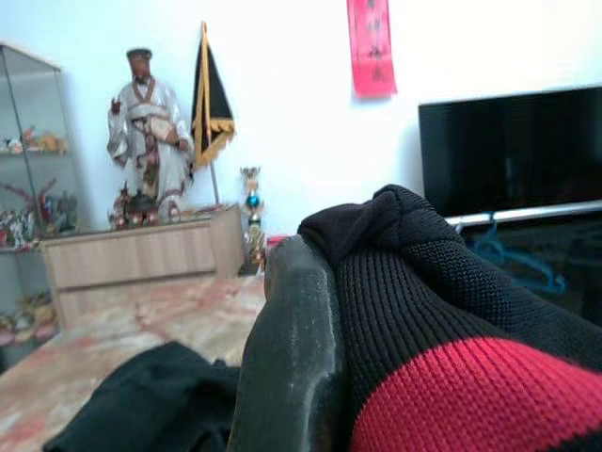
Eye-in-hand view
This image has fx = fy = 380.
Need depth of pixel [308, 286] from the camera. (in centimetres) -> around 7.2 cm
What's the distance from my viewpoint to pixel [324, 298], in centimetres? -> around 7.0 cm
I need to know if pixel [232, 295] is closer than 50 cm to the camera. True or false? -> false
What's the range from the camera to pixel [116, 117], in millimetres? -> around 1485 mm
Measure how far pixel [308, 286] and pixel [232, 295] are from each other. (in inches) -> around 33.7 in
